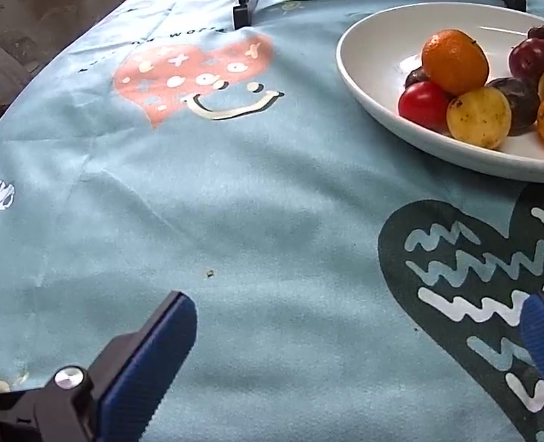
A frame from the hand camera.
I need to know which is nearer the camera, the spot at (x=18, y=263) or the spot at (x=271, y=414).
spot at (x=271, y=414)
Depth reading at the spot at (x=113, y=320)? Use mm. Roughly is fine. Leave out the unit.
194
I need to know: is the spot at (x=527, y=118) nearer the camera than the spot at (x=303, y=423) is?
no
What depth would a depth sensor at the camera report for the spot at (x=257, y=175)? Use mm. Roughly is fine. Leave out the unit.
245
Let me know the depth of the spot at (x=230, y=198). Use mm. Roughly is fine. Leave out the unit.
236
